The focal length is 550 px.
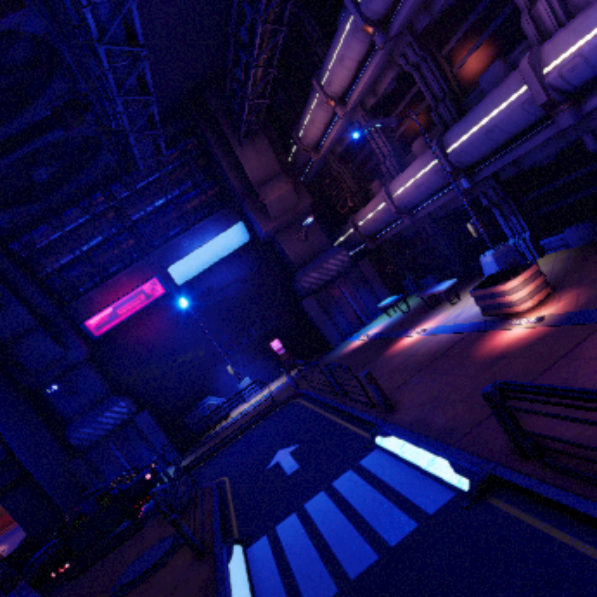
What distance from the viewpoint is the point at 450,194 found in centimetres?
1836

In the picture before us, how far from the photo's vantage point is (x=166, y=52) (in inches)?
849

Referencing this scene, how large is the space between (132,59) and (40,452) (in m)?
16.9

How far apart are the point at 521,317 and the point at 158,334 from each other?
841 inches

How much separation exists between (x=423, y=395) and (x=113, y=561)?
410 inches

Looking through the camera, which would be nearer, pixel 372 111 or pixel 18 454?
pixel 372 111

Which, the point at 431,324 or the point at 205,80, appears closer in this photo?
the point at 431,324

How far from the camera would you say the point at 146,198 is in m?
28.4

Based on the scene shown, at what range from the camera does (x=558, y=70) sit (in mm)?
11580

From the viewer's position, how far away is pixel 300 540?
9216 millimetres

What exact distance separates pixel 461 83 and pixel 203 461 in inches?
644

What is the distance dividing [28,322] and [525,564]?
24.1m

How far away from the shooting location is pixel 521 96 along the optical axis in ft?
42.0

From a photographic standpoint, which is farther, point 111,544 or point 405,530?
point 111,544

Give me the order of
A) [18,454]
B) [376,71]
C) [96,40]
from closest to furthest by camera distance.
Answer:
[96,40], [376,71], [18,454]

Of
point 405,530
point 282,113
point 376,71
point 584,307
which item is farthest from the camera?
point 282,113

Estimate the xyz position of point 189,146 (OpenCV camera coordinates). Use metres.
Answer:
(-4.90, -6.82, 27.86)

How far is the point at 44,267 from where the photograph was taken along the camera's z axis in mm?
27440

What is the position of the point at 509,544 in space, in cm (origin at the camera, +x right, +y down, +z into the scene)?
(233, 272, 559)

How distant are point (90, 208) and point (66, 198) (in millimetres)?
1022

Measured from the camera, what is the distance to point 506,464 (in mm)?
6803

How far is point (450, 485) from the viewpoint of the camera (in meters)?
7.56

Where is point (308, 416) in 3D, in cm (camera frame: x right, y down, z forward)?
(38, 394, 1784)
